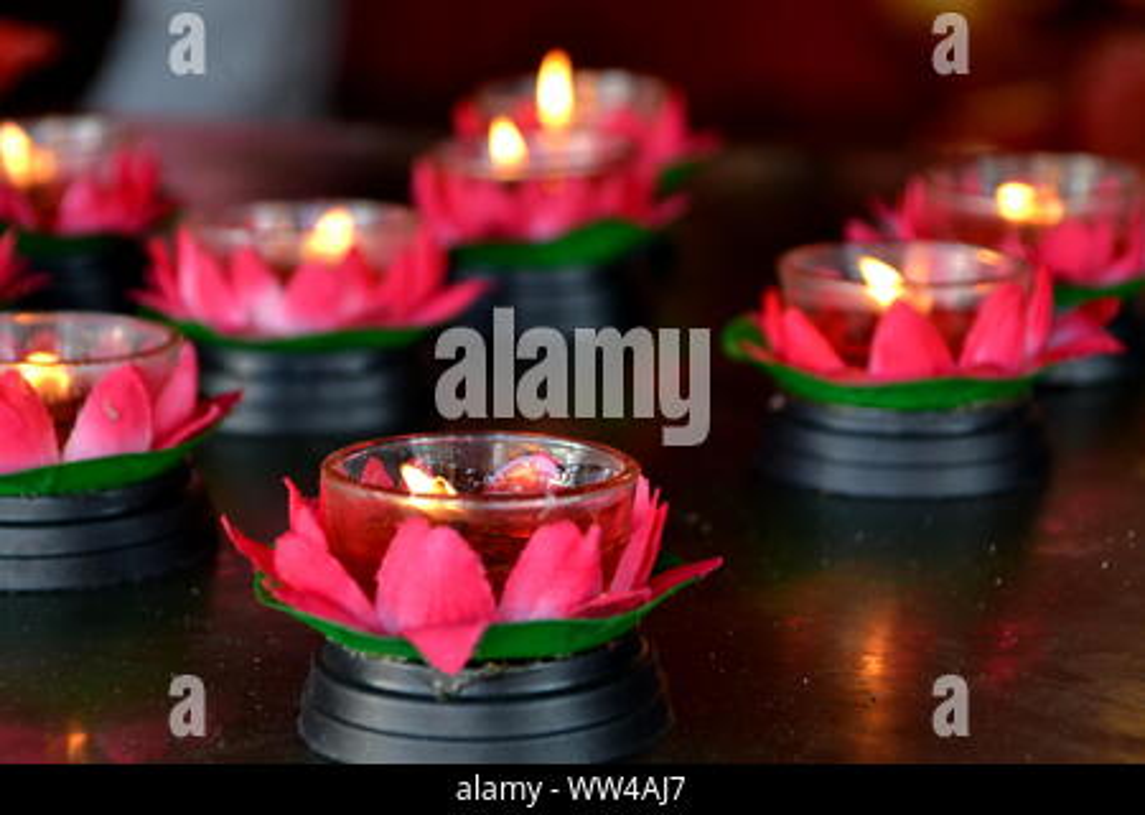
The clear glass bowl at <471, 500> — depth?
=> 0.752 meters.
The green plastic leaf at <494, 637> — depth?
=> 0.743 meters.
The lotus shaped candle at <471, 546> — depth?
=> 0.753 meters.
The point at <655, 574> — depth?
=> 0.792 meters.
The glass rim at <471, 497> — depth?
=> 0.752 meters.
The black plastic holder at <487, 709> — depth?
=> 0.747 meters.
